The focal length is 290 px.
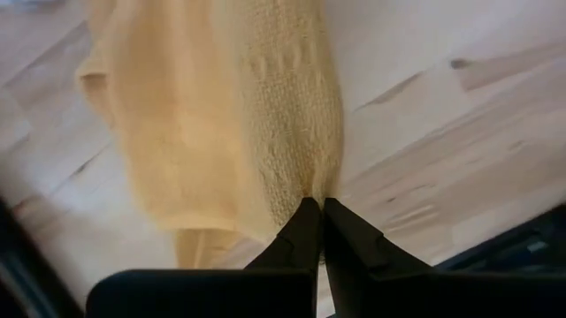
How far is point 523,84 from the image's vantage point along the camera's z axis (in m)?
0.208

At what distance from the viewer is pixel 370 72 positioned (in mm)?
216

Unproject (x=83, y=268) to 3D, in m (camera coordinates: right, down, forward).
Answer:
(-0.189, 0.100, 0.265)

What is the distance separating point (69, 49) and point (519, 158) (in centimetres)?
36.9

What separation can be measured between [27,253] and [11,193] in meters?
0.057

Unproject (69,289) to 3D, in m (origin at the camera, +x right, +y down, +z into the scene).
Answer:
(-0.206, 0.122, 0.270)

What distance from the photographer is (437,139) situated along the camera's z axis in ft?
0.720

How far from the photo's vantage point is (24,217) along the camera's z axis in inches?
10.28

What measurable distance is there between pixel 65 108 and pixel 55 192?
0.077 meters

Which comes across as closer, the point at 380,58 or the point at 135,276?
the point at 135,276

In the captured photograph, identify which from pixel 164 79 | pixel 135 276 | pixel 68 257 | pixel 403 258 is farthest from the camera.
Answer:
pixel 68 257

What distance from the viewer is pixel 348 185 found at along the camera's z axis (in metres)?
0.231

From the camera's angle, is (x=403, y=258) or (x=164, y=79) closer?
(x=403, y=258)

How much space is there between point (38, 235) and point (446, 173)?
363 mm

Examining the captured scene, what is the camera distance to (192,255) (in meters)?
0.252

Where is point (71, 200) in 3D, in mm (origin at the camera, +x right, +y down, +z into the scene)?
(-193, 35, 255)

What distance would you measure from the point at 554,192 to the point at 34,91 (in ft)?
1.410

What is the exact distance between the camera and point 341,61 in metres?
0.216

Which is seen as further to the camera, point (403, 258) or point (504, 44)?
point (504, 44)

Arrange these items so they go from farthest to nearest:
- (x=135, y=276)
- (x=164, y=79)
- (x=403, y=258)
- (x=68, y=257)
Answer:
(x=68, y=257)
(x=164, y=79)
(x=403, y=258)
(x=135, y=276)

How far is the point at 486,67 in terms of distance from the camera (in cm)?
20.8

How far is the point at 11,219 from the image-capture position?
0.258 metres

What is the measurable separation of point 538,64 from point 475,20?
56 mm
